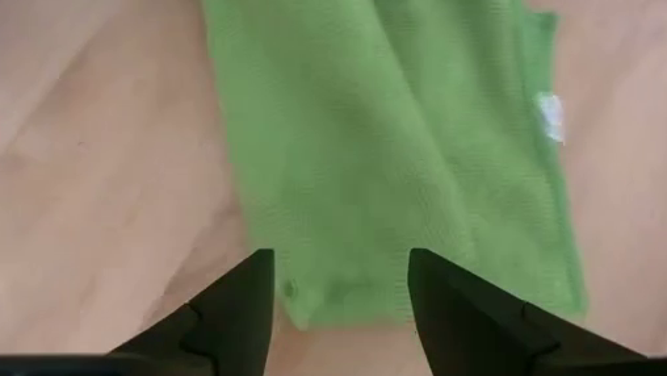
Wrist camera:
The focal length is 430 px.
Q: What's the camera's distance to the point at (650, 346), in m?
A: Approx. 0.178 m.
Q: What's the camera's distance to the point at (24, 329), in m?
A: Approx. 0.161 m.
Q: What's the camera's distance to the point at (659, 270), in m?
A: Approx. 0.184 m.
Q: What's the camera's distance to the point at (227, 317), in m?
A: Approx. 0.067 m.
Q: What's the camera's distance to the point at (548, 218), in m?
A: Approx. 0.176 m.
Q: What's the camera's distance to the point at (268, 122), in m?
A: Approx. 0.172 m.
